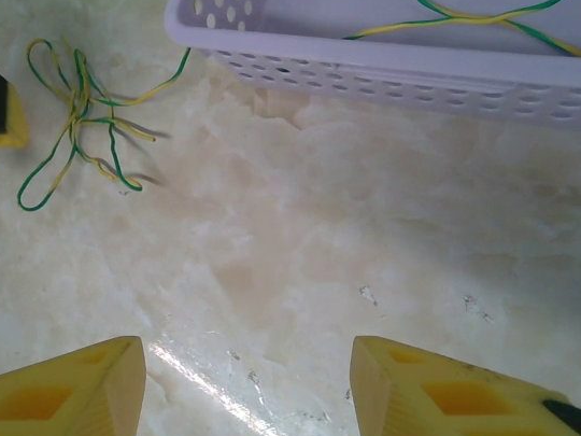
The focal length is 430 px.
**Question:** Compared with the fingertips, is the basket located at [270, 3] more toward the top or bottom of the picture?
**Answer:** Top

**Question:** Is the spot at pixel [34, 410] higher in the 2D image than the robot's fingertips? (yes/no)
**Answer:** No

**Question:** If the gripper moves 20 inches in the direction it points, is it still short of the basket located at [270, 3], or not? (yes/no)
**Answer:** No

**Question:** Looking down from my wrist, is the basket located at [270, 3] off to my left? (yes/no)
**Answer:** No

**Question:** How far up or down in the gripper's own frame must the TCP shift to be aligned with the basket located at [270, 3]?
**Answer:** 2.6 inches up

